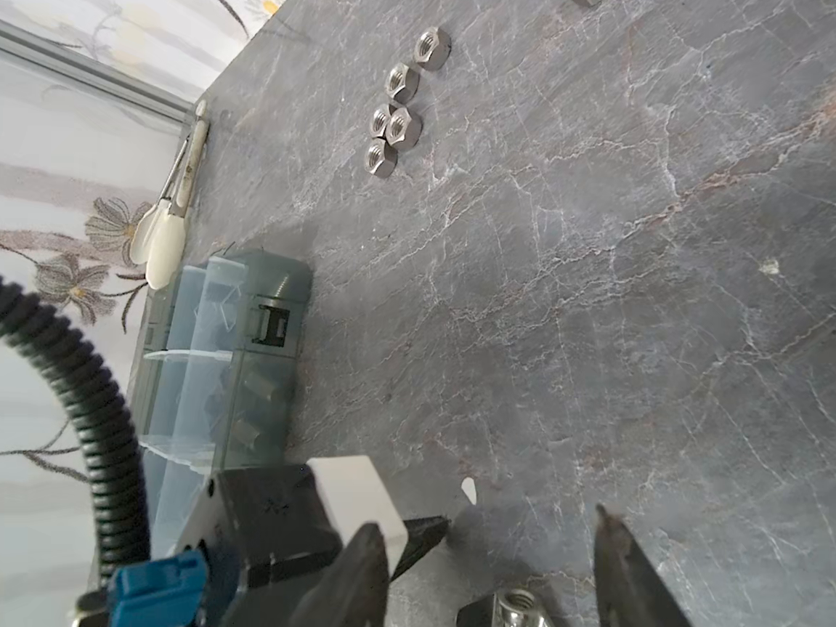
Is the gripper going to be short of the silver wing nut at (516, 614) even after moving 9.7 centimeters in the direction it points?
No
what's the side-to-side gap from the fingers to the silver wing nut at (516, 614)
Looks like 1.3 centimeters to the right.
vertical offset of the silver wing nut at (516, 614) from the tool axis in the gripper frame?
Shift 11.5 centimeters down.
